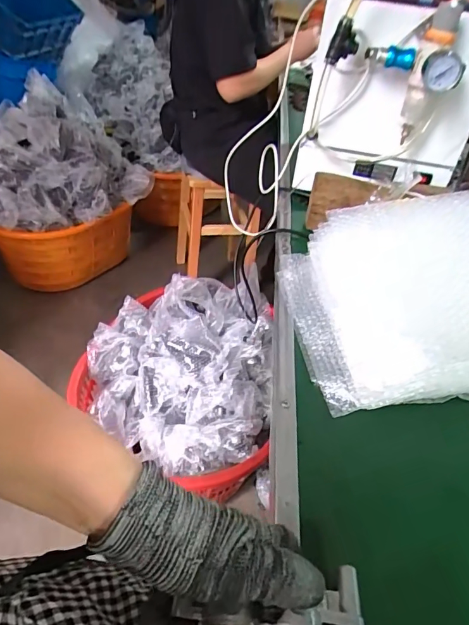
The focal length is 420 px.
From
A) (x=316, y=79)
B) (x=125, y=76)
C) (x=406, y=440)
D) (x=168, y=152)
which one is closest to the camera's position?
(x=406, y=440)

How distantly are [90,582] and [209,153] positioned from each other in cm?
110.2

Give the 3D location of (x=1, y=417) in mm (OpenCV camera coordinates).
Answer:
(-128, 58, 232)

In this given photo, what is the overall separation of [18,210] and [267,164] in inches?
35.93

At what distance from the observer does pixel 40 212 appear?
4.295ft

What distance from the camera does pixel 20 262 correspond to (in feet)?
4.61

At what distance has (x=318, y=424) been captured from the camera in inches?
14.86

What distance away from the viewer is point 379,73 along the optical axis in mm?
560

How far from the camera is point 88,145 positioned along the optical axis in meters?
1.39

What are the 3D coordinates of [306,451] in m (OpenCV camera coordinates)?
(0.062, 0.120, 0.362)

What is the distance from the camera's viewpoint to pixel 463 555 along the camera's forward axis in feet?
1.03

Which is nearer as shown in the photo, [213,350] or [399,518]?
[399,518]

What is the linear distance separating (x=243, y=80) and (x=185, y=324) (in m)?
0.63

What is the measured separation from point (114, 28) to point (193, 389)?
2260 mm

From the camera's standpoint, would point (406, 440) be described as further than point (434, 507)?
Yes

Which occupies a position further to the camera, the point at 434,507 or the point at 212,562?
the point at 434,507

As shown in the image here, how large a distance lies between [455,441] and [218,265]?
151.5cm

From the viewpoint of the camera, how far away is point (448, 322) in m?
0.35

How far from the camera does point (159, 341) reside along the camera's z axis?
0.98 metres

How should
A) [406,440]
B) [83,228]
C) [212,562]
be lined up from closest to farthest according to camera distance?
[212,562]
[406,440]
[83,228]

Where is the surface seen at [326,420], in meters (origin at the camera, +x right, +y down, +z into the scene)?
(0.083, 0.098, 0.379)

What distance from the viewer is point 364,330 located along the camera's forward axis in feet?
1.28

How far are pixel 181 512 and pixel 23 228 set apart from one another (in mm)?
1314
